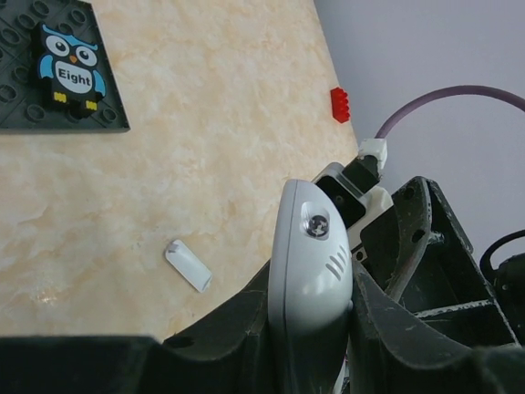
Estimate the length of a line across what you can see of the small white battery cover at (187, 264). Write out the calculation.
True span ≈ 6.3 cm
Opposite edges: (168, 245), (208, 285)
Span in the image = sqrt((208 - 168)^2 + (285 - 245)^2) = 57 px
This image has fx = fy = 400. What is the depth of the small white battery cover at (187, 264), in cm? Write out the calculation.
Distance = focal length * true span / span in the image = 400 * 6.3 / 57 = 44.2 cm
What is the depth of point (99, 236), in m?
0.349
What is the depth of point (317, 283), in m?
0.089
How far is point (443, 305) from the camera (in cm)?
19.0
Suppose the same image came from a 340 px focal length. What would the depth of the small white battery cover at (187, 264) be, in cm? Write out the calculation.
Distance = focal length * true span / span in the image = 340 * 6.3 / 57 = 37.6 cm
